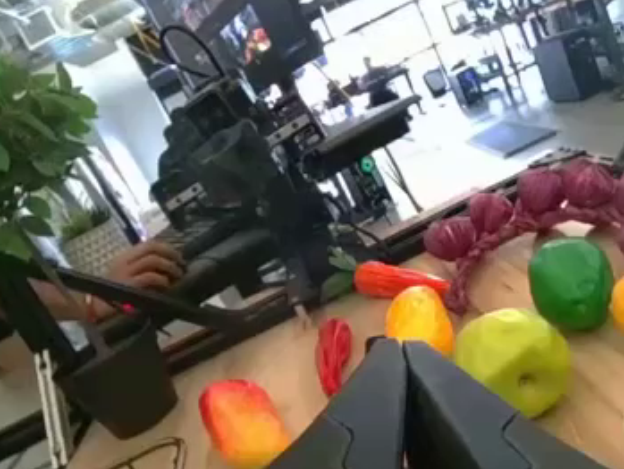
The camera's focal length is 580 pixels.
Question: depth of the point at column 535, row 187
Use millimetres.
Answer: Maybe 592 millimetres.

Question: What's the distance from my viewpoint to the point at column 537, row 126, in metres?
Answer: Approximately 4.754 metres.

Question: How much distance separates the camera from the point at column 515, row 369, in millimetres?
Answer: I'd estimate 347 millimetres.

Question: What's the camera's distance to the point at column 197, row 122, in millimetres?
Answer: It's 611 millimetres away.

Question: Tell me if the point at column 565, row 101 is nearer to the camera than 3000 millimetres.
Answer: No.

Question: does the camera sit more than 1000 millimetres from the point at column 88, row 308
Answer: No.

